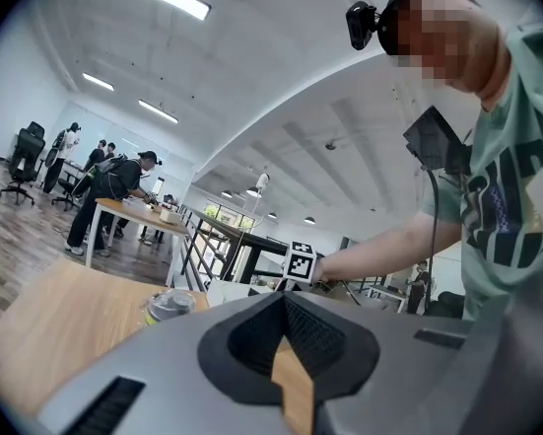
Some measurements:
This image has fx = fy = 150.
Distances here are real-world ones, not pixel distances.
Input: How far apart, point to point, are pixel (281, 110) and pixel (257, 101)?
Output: Approximately 2.22 meters
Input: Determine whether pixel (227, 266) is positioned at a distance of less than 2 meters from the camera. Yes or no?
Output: Yes
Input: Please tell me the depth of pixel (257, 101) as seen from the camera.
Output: Approximately 2.77 meters
